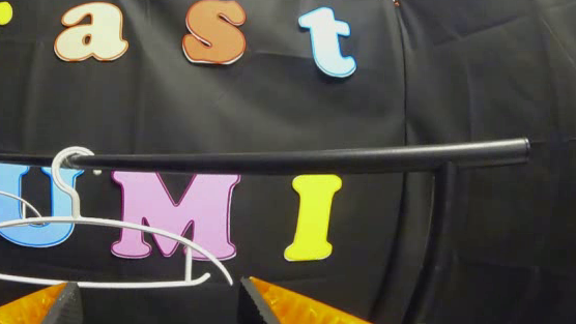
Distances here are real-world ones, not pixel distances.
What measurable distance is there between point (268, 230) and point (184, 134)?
0.403 metres

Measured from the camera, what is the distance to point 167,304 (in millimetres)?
867

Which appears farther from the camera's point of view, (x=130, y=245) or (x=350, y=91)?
(x=350, y=91)

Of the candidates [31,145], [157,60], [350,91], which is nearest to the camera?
[31,145]

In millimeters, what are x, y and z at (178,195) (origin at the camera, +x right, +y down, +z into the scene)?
(-297, 107, 877)

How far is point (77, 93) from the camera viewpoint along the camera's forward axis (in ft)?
2.587

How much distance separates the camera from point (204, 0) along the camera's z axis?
3.164 ft

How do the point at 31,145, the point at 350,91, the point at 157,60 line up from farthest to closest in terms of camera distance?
the point at 350,91 > the point at 157,60 > the point at 31,145

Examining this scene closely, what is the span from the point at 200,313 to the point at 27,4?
129.2 centimetres

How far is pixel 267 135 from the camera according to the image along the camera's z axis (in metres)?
0.991

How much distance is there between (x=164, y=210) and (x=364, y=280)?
738 mm

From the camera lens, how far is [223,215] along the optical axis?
917mm

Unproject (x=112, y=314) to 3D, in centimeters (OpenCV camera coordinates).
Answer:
(-47.1, 54.3, 80.4)

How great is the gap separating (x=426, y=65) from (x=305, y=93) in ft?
1.777

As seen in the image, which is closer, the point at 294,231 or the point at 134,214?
the point at 134,214

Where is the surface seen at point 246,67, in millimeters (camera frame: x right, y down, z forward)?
(-119, -328, 988)

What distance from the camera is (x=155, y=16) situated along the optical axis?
90.0 cm

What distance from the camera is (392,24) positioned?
4.064 ft

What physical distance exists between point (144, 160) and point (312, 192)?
774 mm

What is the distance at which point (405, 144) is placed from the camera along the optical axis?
1.189 m

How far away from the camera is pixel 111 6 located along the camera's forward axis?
84.2 cm

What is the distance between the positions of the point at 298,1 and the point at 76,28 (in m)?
0.794

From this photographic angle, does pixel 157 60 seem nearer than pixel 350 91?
Yes
